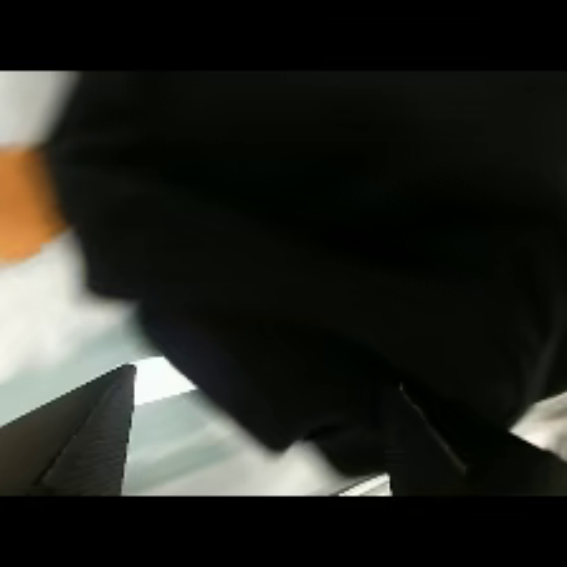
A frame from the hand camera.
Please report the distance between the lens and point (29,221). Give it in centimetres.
21 cm.
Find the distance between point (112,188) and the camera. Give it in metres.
0.22 m.
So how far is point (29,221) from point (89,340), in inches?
2 in.
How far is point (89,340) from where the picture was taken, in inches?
9 in.
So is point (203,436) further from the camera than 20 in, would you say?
No.
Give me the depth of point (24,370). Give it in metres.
0.22 m.
